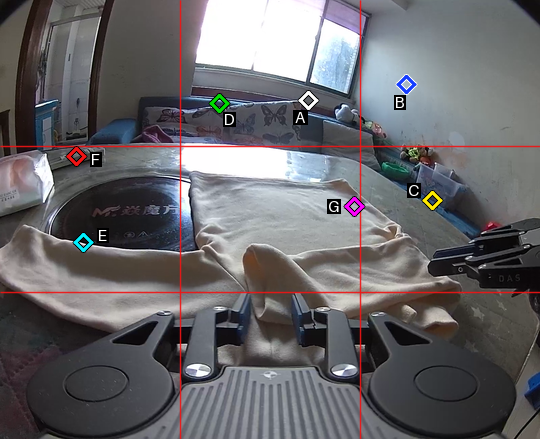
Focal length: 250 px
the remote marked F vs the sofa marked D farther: the sofa
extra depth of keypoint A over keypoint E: 244.8cm
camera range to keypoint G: 39.4cm
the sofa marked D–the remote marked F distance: 161.8cm
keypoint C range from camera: 175.3cm
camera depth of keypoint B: 201.8cm
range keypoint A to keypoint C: 183.6cm
